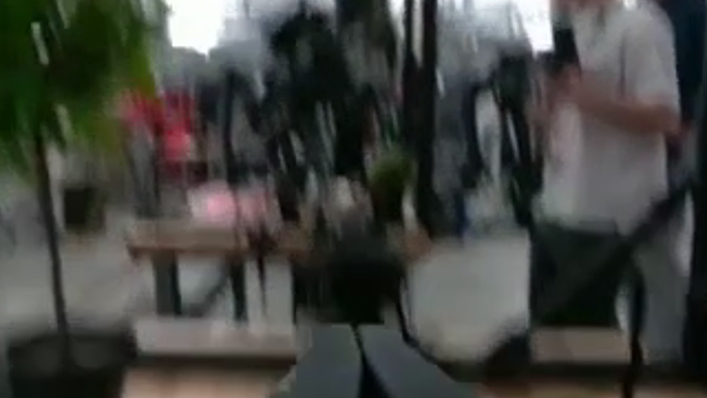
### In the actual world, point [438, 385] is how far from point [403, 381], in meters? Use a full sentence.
The direct distance between point [438, 385] and point [403, 381] works out to 0.004 meters.

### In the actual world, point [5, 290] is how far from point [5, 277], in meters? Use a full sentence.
The direct distance between point [5, 290] and point [5, 277] works out to 0.286 meters.

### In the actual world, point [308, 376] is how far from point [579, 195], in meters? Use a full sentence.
The direct distance between point [308, 376] and point [579, 195] works out to 1.804 meters.

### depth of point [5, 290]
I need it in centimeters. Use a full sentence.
The camera is separated from point [5, 290] by 470.0 centimeters.

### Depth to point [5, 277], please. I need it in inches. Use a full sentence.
Seen from the camera, point [5, 277] lies at a depth of 194.9 inches.

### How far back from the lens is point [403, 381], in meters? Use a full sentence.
The distance from the camera to point [403, 381] is 0.084 meters.

